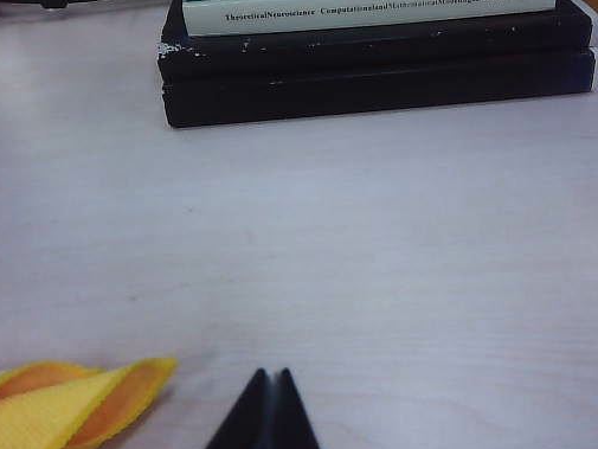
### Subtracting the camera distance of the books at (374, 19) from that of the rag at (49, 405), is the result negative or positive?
Negative

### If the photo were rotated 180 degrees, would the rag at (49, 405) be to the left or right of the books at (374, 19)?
Right

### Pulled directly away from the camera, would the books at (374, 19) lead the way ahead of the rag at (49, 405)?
Yes

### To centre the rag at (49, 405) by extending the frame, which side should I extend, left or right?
Left

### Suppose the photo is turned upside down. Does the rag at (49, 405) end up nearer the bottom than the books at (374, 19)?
No

